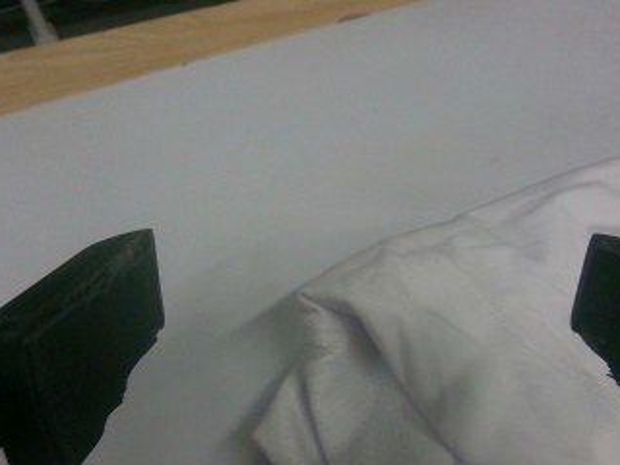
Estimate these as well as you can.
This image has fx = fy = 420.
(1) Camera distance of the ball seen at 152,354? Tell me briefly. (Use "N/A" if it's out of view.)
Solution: N/A
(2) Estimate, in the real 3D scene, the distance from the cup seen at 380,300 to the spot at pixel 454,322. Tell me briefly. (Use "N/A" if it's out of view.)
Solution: N/A
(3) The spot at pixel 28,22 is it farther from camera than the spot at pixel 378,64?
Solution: yes
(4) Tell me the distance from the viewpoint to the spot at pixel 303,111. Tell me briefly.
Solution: The camera is 8.8 inches from the spot at pixel 303,111.
